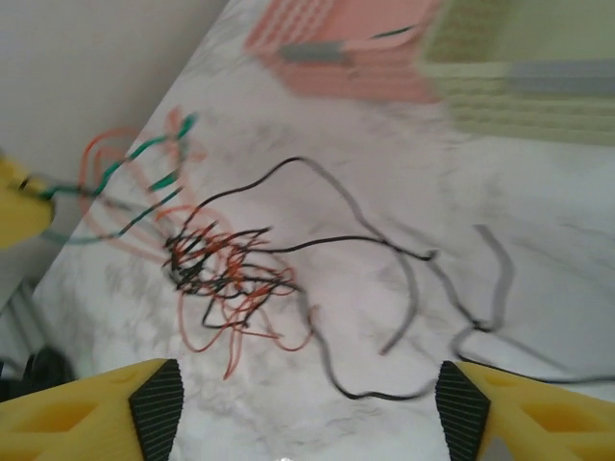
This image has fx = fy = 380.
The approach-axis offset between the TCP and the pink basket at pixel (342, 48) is 277 millimeters.
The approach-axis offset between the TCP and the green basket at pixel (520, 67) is 163 millimeters.
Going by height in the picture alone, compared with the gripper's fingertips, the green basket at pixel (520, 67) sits higher.
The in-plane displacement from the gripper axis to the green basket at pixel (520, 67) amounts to 118 millimeters right and 64 millimeters up.
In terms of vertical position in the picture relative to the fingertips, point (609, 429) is further down.
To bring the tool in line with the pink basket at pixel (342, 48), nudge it right.
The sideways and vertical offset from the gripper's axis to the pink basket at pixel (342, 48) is 26 millimeters right and 74 millimeters up.
